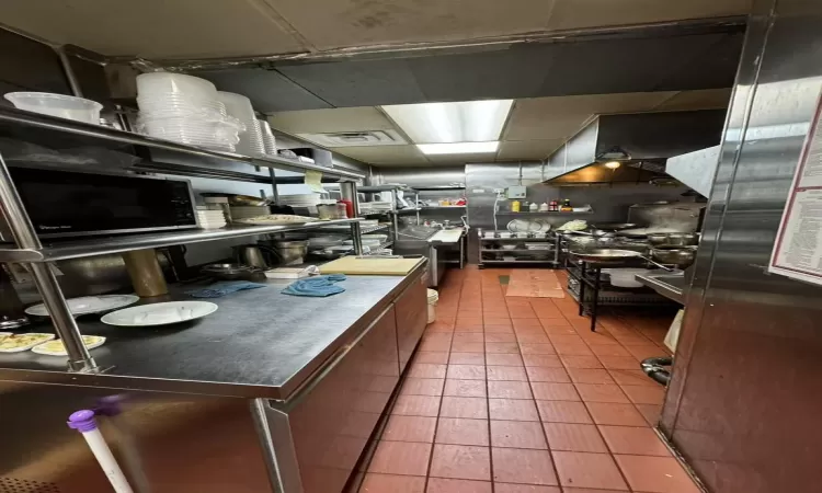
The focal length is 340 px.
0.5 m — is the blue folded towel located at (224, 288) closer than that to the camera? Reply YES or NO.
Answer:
NO.
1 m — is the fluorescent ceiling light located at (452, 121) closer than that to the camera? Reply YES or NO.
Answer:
NO.
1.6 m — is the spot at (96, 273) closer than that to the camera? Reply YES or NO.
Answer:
YES.
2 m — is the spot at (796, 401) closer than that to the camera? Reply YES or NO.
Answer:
YES.
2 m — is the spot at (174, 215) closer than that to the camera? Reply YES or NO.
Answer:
YES.
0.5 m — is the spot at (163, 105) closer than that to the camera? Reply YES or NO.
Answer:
NO.
